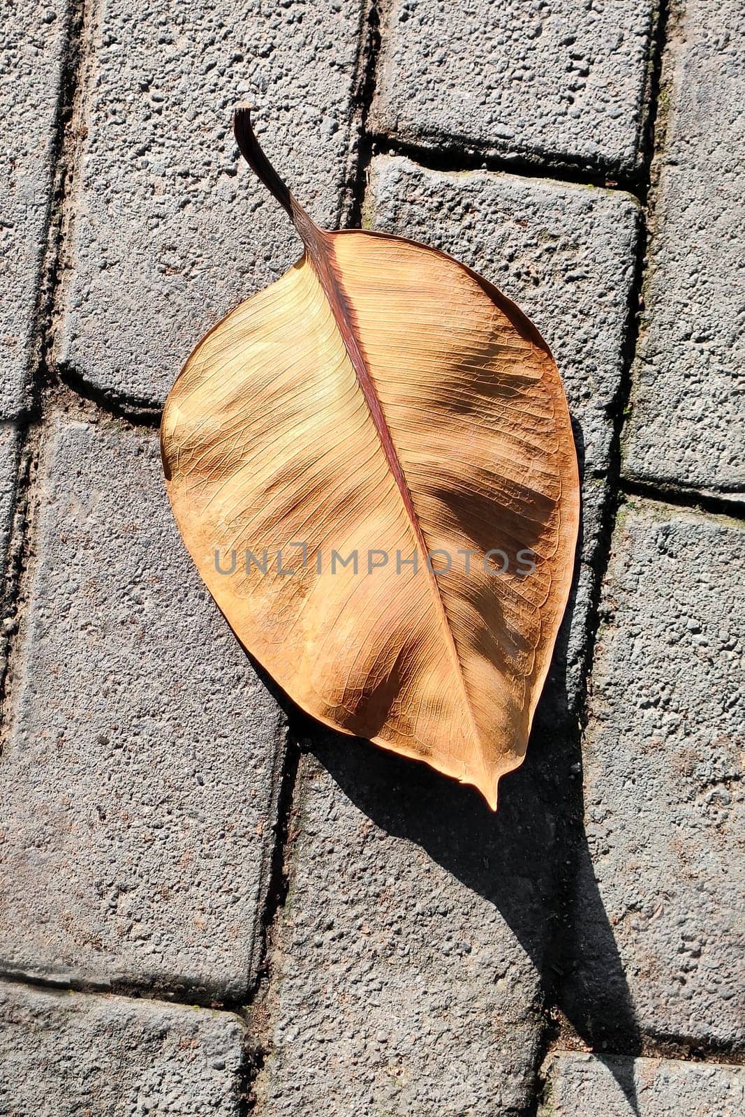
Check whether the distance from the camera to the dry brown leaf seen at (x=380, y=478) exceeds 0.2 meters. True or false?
True
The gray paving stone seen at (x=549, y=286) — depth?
The gray paving stone seen at (x=549, y=286) sits about 49.9 centimeters away.
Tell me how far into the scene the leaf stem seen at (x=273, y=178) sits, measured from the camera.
Somewhere near 44.6 centimeters.
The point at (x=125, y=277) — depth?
That's 50.6 centimeters.
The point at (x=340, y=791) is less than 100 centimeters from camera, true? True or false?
True
